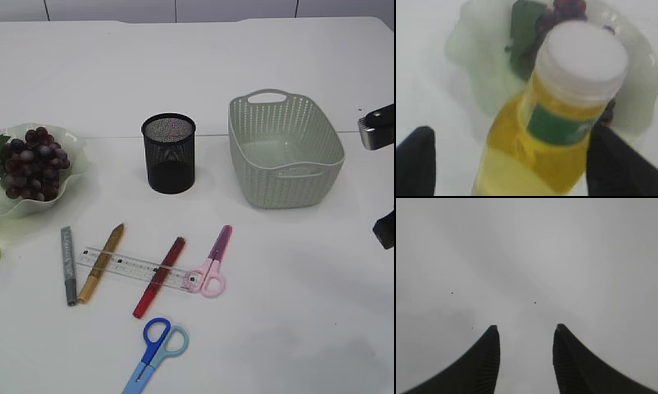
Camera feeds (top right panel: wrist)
**Is 50 mm more than the distance from the fingertips to the bottle @ (x=546, y=135)? Format: JSON**
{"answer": false}

